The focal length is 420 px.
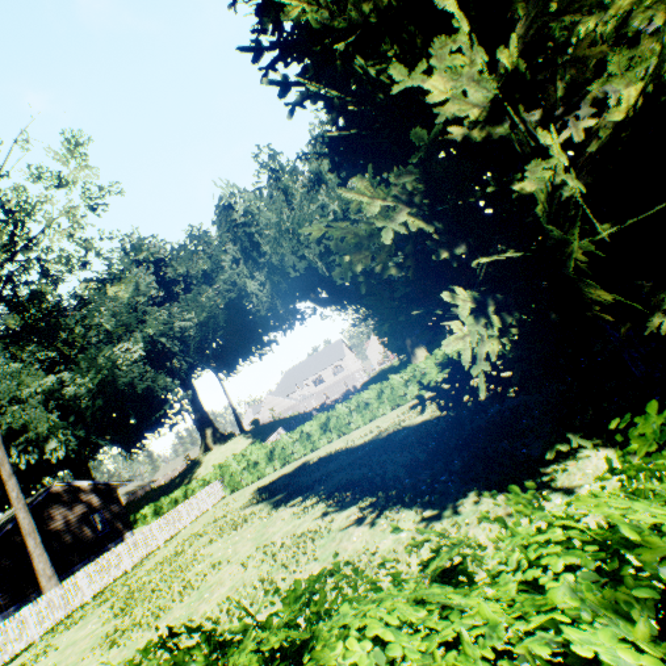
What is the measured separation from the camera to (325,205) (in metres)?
33.5

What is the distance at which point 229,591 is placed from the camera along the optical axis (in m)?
9.84

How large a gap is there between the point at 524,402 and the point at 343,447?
12.3m

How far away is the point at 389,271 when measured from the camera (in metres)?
8.52

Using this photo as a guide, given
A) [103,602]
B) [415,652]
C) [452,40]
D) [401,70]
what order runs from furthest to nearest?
[103,602], [401,70], [452,40], [415,652]

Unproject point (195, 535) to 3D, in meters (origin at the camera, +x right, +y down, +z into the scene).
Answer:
(-6.65, 9.65, 19.90)

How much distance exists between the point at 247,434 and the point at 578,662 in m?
55.9

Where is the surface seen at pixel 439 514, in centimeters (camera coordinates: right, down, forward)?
(190, 329, 797)

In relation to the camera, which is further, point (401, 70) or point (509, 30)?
point (509, 30)

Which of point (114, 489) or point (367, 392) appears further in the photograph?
point (114, 489)

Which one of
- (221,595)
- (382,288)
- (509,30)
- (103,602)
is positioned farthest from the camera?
(382,288)

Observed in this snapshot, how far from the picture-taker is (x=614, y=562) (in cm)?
149

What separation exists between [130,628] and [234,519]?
24.8 ft

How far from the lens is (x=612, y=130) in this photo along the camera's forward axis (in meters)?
5.96

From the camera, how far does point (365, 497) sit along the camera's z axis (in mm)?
11512

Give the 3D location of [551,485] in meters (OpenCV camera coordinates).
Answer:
(3.32, 2.33, 6.86)

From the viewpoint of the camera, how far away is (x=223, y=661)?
229 centimetres

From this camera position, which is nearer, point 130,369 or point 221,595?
point 221,595

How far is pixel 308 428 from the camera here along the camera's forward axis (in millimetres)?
27879

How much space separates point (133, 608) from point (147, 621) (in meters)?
2.54

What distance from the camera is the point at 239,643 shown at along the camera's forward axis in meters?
2.37

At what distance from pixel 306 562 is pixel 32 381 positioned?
3913 centimetres

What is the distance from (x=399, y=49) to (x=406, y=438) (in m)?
12.6
